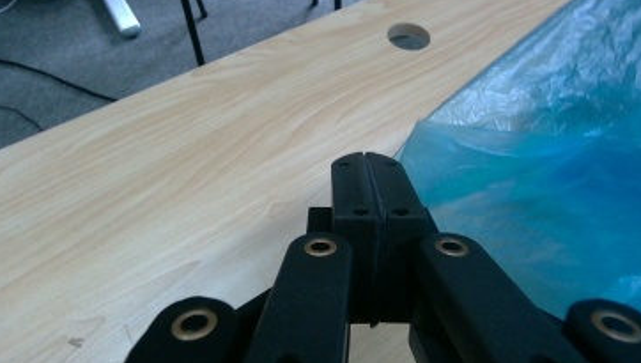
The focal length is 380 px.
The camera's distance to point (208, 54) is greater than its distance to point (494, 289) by 122.4 centimetres.
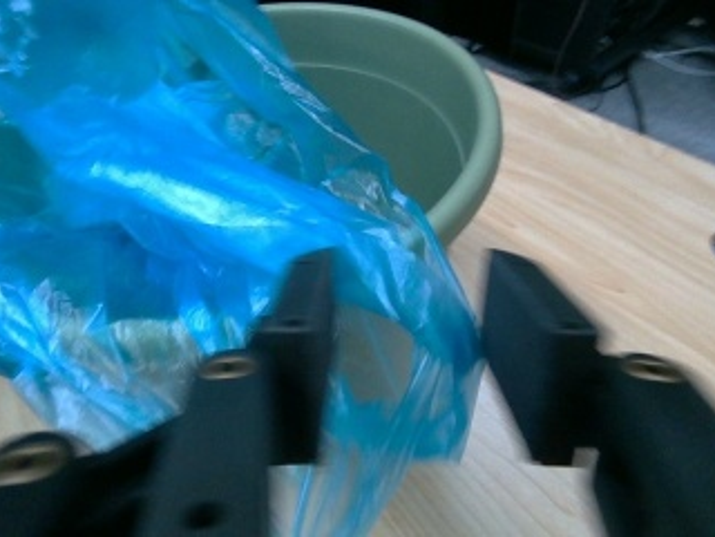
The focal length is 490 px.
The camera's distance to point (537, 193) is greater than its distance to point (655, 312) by 9.3 centimetres.
